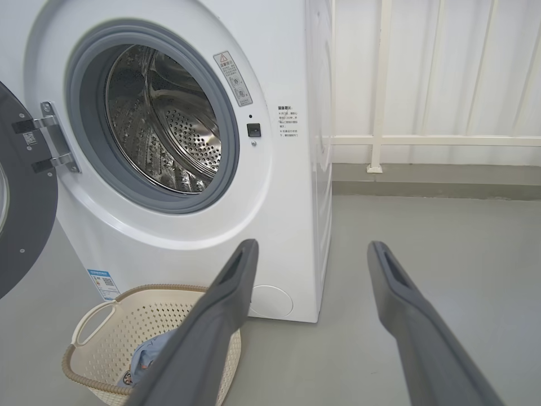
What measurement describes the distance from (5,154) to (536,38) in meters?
1.450

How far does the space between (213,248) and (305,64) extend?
1.241 ft

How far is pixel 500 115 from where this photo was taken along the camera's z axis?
0.952 metres

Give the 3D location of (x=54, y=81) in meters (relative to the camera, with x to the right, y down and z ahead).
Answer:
(-0.369, -0.209, 0.507)

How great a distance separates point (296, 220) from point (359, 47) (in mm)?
824

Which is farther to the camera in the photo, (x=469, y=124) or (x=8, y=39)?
(x=469, y=124)

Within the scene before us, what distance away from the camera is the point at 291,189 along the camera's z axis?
0.460 metres

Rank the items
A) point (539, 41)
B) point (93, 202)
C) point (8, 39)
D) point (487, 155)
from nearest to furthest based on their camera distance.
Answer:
point (8, 39)
point (93, 202)
point (539, 41)
point (487, 155)

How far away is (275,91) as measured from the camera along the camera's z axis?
39.6 cm

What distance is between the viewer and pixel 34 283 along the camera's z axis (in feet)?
2.929

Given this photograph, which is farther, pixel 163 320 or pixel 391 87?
pixel 391 87

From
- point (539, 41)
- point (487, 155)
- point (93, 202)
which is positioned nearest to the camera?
point (93, 202)

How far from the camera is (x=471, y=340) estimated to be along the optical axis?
52.1 cm

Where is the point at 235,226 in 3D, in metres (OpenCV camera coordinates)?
(-0.067, 0.045, 0.548)

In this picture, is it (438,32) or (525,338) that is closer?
(525,338)

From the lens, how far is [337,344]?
572 millimetres

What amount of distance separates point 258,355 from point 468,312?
1.566ft

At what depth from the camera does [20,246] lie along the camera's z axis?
1.671 ft

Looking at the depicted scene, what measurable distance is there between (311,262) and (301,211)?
10.9 centimetres

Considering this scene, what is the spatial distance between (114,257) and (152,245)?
0.402 feet

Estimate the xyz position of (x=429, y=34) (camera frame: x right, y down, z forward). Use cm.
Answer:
(56.0, -59.7, 91.1)

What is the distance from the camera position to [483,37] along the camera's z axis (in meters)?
0.863

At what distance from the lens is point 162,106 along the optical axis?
0.721m
